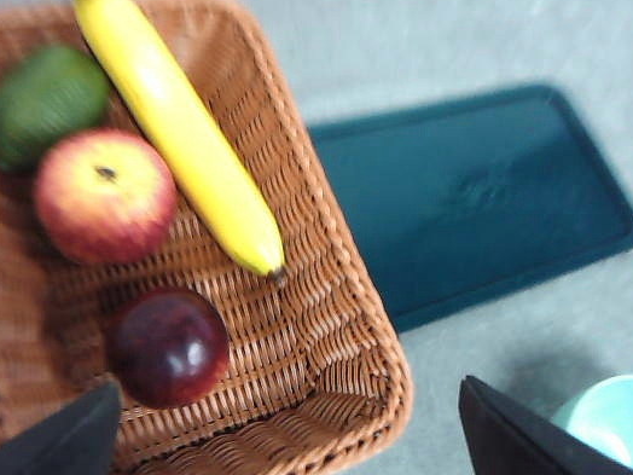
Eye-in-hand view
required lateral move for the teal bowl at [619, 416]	right
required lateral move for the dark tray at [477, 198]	right
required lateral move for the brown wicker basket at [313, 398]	right
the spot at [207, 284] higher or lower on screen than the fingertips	higher
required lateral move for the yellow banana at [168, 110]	left
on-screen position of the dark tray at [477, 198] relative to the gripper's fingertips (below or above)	above
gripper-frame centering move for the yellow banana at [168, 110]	7.1 cm to the left, then 4.3 cm up
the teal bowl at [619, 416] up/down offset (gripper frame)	16.2 cm down
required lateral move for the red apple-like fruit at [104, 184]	left
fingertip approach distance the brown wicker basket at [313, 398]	16.5 cm
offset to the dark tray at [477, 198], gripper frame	14.1 cm to the right, then 3.0 cm down, then 30.5 cm forward
